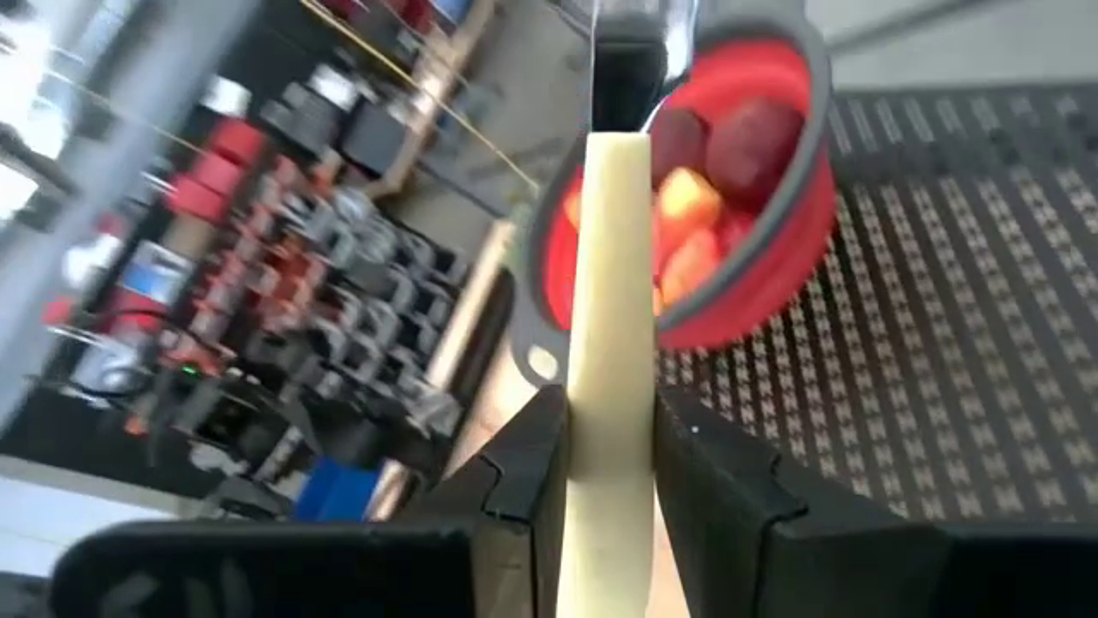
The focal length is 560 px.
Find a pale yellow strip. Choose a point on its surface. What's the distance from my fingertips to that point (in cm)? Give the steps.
Where the fingertips would meet: pixel (605, 409), depth: about 10.9 cm
Pale yellow strip: pixel (611, 327), depth: about 10.4 cm
Forward = object depth - fingertip depth = 10.4 - 10.9 = -0.5 cm
Right of the fingertips: about 0.1 cm
Down from the fingertips: about -1.6 cm
Distance = sqrt(forward^2 + right^2 + down^2) = sqrt((-0.5)^2 + 0.1^2 + (-1.6)^2) = 1.7 cm
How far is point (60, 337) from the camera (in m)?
3.60
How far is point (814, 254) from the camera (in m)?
0.26
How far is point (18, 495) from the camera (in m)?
3.80
